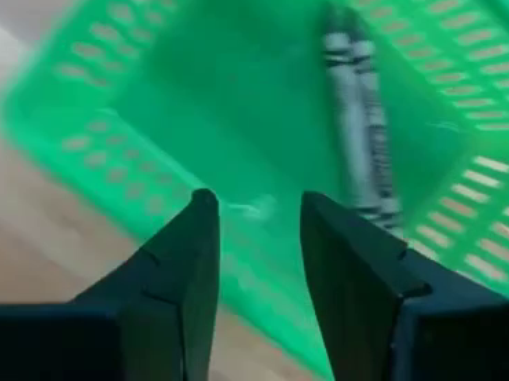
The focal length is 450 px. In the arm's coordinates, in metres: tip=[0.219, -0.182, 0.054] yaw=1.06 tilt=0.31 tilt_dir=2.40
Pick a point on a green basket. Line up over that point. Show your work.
Green basket: at (168, 101)
Going straight down, the gripper lands at: (239, 172)
Gap right in the picture ≈ -0.027 m
Gap up in the picture ≈ 0.027 m
Picture right, in the arm's axes = (cos(yaw), sin(yaw)) = (cos(1.06), sin(1.06)) = (0.489, 0.872)
Picture up, in the arm's axes = (-sin(yaw), cos(yaw)) = (-0.872, 0.489)
Move = gap right × picture right + gap up × picture up = -0.027 × (0.489, 0.872) + 0.027 × (-0.872, 0.489) = (-0.037, -0.010) m
Target = tip + move = (0.219, -0.182) + (-0.037, -0.010) = (0.182, -0.192) m
Distance to move = √((-0.037)² + (-0.010)²) = 0.038 m
Lined up before moving (within 0.02 m)? 0.038 ≥ 0.02, so no
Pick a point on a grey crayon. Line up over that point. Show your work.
Grey crayon: at (336, 39)
Going straight down, the gripper lands at: (239, 172)
Gap right in the picture ≈ 0.035 m
Gap up in the picture ≈ 0.050 m
Picture right, in the arm's axes = (cos(yaw), sin(yaw)) = (cos(1.06), sin(1.06)) = (0.489, 0.872)
Picture up, in the arm's axes = (-sin(yaw), cos(yaw)) = (-0.872, 0.489)
Move = gap right × picture right + gap up × picture up = 0.035 × (0.489, 0.872) + 0.050 × (-0.872, 0.489) = (-0.026, 0.055) m
Target = tip + move = (0.219, -0.182) + (-0.026, 0.055) = (0.193, -0.127) m
Distance to move = √((-0.026)² + 0.055²) = 0.061 m
Lined up before moving (within 0.02 m)? 0.061 ≥ 0.02, so no
